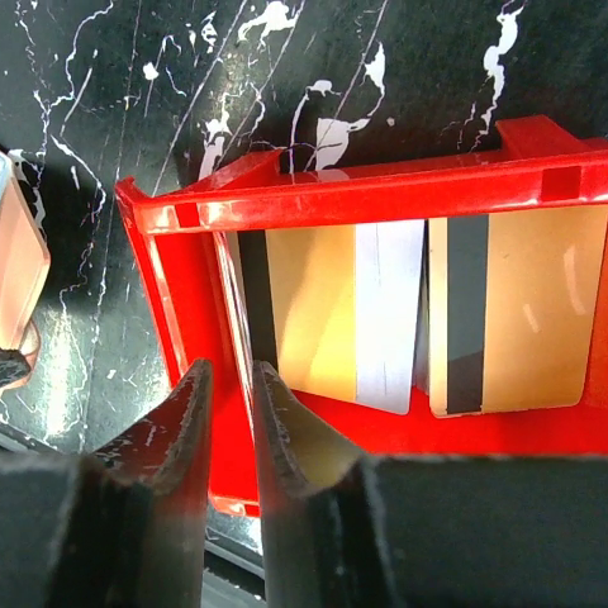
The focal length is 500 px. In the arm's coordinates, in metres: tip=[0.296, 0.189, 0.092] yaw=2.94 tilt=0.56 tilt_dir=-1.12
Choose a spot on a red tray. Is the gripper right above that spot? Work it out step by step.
Red tray: at (542, 170)
Where the gripper would land: (286, 300)
Error right in the image ≈ 0.070 m
Error up in the image ≈ 0.063 m
Image right, in the arm's axes = (cos(yaw), sin(yaw)) = (cos(2.94), sin(2.94)) = (-0.980, 0.200)
Image up, in the arm's axes = (-sin(yaw), cos(yaw)) = (-0.200, -0.980)
Move = error right × image right + error up × image up = 0.070 × (-0.980, 0.200) + 0.063 × (-0.200, -0.980) = (-0.081, -0.048) m
Target = tip + move = (0.296, 0.189) + (-0.081, -0.048) = (0.215, 0.141) m
Distance to move = √((-0.081)² + (-0.048)²) = 0.094 m
Lined up (within 0.02 m)? 0.094 ≥ 0.02, so no
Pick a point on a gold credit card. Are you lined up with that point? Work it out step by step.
Gold credit card: at (514, 275)
Where the gripper would land: (286, 300)
Error right in the image ≈ 0.078 m
Error up in the image ≈ 0.021 m
Image right, in the arm's axes = (cos(yaw), sin(yaw)) = (cos(2.94), sin(2.94)) = (-0.980, 0.200)
Image up, in the arm's axes = (-sin(yaw), cos(yaw)) = (-0.200, -0.980)
Move = error right × image right + error up × image up = 0.078 × (-0.980, 0.200) + 0.021 × (-0.200, -0.980) = (-0.081, -0.005) m
Target = tip + move = (0.296, 0.189) + (-0.081, -0.005) = (0.215, 0.184) m
Distance to move = √((-0.081)² + (-0.005)²) = 0.081 m
Lined up (within 0.02 m)? 0.081 ≥ 0.02, so no
